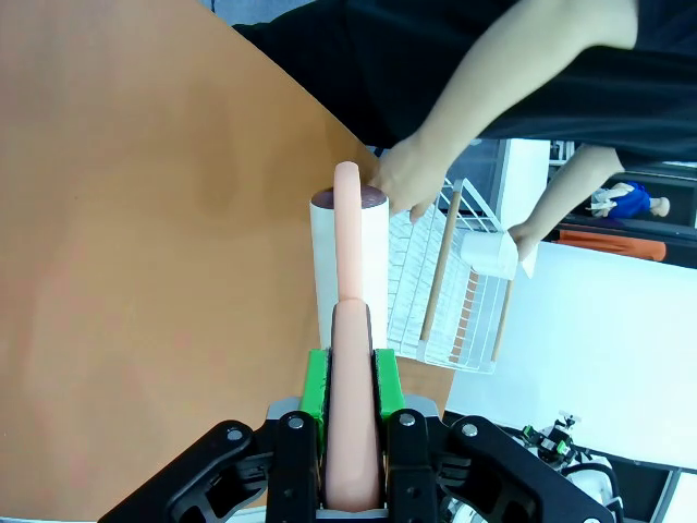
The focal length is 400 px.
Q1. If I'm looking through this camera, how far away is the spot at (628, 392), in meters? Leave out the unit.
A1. 1.239

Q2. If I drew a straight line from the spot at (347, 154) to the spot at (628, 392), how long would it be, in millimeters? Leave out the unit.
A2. 1462

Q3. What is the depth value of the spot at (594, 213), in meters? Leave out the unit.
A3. 2.836

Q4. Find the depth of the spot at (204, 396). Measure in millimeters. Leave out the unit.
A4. 434

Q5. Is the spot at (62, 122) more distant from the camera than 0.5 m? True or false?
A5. False.

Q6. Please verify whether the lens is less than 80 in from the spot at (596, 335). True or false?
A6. True.

